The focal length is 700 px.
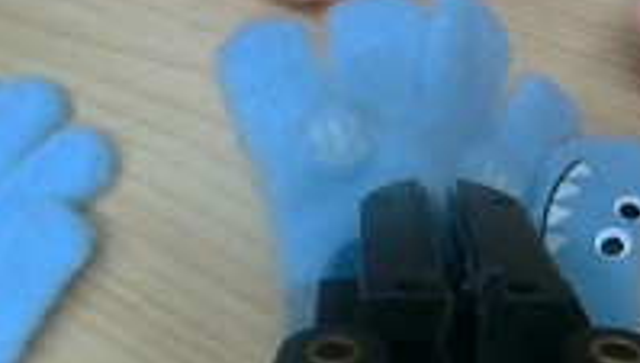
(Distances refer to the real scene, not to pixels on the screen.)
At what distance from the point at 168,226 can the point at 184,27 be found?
6.6 centimetres

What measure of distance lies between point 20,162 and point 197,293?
0.201 feet

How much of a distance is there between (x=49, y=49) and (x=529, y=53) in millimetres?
144

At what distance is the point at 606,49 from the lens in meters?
0.199

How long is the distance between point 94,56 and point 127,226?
0.059 meters

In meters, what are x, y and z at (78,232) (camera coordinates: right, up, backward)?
(-0.061, -0.013, -0.182)

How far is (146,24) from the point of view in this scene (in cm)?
22.1

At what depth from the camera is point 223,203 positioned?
191mm

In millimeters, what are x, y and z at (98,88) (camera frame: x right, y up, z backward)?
(-65, 27, -212)

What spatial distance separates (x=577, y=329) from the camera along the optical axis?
0.071 m

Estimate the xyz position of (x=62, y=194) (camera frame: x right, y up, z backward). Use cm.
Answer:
(-6.8, -0.4, -18.9)

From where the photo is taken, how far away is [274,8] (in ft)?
0.716

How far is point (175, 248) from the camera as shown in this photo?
18.7 centimetres

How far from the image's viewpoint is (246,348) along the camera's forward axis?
0.173 metres

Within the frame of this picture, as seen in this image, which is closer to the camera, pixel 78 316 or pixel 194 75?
pixel 78 316

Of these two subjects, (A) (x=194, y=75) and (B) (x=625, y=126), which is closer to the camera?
(B) (x=625, y=126)

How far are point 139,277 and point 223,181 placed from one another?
3.4cm

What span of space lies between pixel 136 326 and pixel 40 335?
25 millimetres

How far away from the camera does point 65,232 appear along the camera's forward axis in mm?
181

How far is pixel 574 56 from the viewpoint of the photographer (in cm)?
19.9

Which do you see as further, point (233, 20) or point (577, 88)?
point (233, 20)
